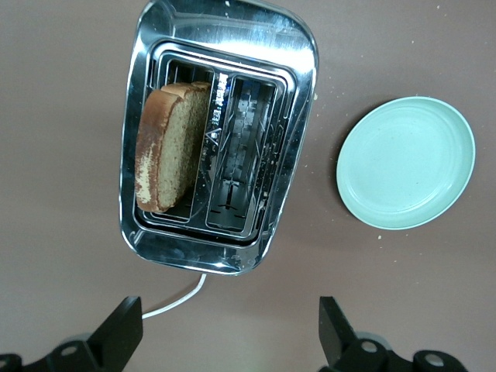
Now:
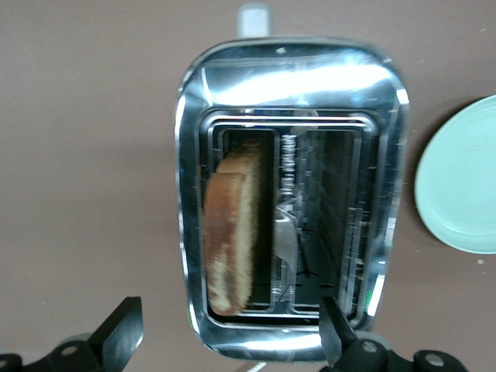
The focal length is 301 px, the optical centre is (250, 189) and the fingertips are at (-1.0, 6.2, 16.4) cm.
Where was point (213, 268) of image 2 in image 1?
[141, 162]
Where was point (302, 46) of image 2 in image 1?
[244, 4]
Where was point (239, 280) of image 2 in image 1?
[162, 181]
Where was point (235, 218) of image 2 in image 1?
[166, 126]
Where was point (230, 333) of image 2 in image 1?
[151, 236]
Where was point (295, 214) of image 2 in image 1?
[218, 141]
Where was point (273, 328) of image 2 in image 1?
[187, 238]
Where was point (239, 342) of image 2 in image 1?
[157, 246]
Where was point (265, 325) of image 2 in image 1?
[181, 235]
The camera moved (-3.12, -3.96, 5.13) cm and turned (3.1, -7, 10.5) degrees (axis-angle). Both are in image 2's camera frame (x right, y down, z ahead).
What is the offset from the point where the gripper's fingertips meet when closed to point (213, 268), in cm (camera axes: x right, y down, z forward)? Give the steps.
In image 1: (141, 162)
Lens distortion: small
Corrected for the turn = (141, 162) rotated by (-3.1, 7, -10.5) degrees = (180, 195)
Parallax in y = 195 - 268 = -73 px
Pixels from centre = 195 - 189 = 6 px
Depth = (focal length · move down - pixels from centre · move ahead) / parallax = (301 · (-3.96) - 6 · 5.13) / (-73) = (-1191.96 - 30.78) / (-73) = -1222.74 / (-73) = 16.7 cm
Right of the camera = (x - centre x) · depth / focal length = (213 - 250) · 16.7 / 301 = -2.1 cm
Down from the camera = (y - centre y) · depth / focal length = (268 - 189) · 16.7 / 301 = 4.4 cm
Offset = (right, down, depth) - fingertips = (-2.1, 4.4, 16.7) - (-1.0, 6.2, 16.4) = (-1.1, -1.8, 0.3) cm
Between the fingers? no
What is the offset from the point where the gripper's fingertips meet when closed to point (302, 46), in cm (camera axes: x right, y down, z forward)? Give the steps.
In image 1: (244, 4)
Lens distortion: small
Corrected for the turn = (244, 4) rotated by (-3.1, 7, -10.5) degrees = (249, 27)
Parallax in x = 249 - 302 = -53 px
Pixels from centre = 249 - 250 = -1 px
Depth = (focal length · move right - pixels from centre · move ahead) / parallax = (301 · (-3.12) - (-1) · 5.13) / (-53) = (-939.12 - (-5.13)) / (-53) = -933.99 / (-53) = 17.6 cm
Right of the camera = (x - centre x) · depth / focal length = (302 - 250) · 17.6 / 301 = 3.0 cm
Down from the camera = (y - centre y) · depth / focal length = (46 - 189) · 17.6 / 301 = -8.4 cm
Offset = (right, down, depth) - fingertips = (3.0, -8.4, 17.6) - (-1.0, 6.2, 16.4) = (4.0, -14.6, 1.2) cm
Between the fingers? no
